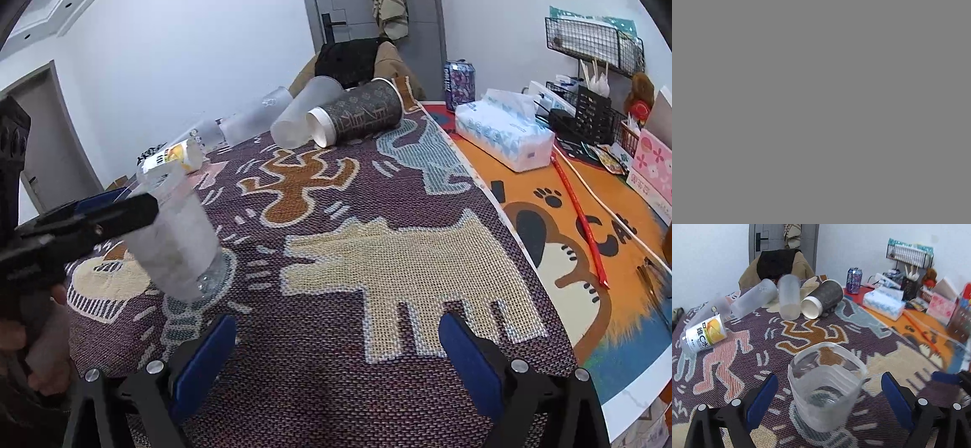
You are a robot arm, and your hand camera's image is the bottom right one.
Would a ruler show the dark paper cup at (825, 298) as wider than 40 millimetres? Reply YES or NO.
YES

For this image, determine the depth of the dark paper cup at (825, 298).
That's 36.6 centimetres.

